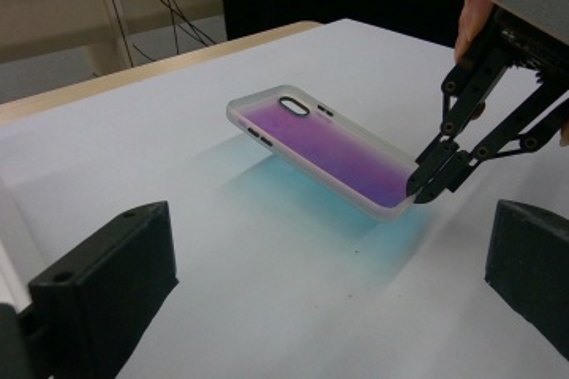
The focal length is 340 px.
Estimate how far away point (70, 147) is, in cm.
31.0
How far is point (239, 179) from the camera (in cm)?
28.7
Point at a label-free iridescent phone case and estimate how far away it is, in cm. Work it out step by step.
Location: (326, 152)
Endpoints: (243, 97), (406, 194)
Apparent span = √((406 − 243)² + (194 − 97)²) = 190 px
Real span ≈ 14.5 cm
Depth = focal length × real span ÷ apparent span = 340 × 14.5 ÷ 190 = 25.9 cm
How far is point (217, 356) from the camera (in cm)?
17.9
